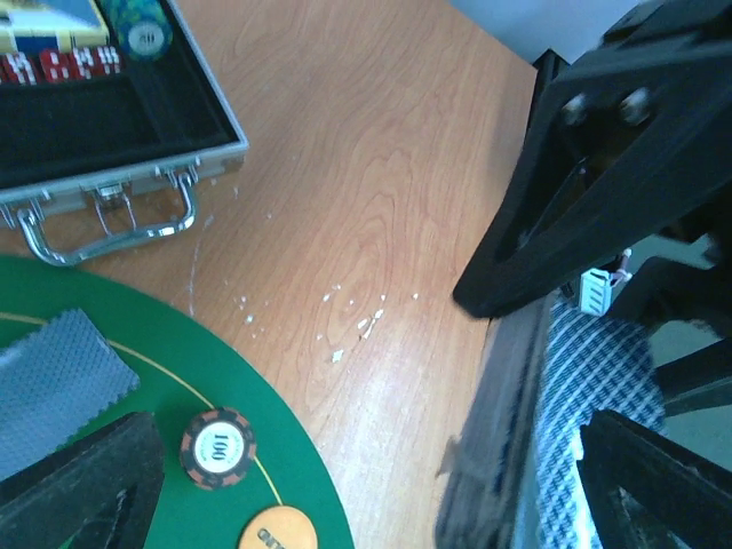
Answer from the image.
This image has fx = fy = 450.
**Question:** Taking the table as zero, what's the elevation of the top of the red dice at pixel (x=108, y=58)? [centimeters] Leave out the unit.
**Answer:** 2.2

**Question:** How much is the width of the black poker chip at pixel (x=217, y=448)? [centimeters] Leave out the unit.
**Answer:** 4.0

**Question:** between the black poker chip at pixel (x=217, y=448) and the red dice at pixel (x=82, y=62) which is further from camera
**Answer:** red dice

